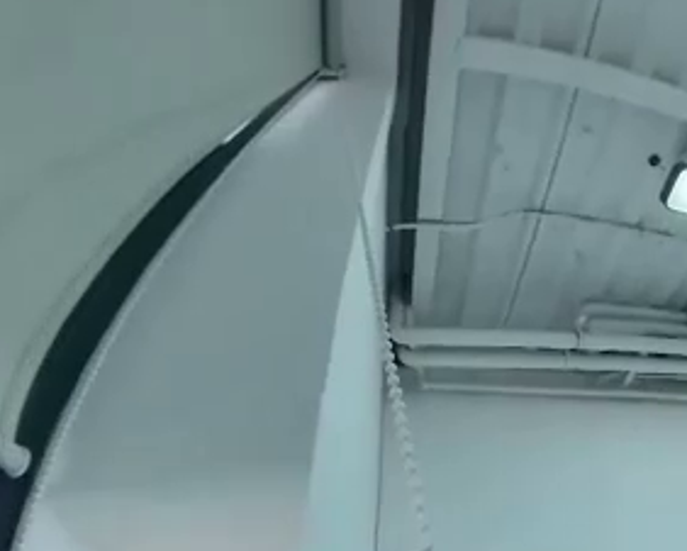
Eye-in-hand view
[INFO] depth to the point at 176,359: 30.0 cm
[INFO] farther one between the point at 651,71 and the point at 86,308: the point at 651,71
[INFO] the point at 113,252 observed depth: 37.3 cm
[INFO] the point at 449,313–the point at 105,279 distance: 185.7 cm
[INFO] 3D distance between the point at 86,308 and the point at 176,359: 11.1 cm
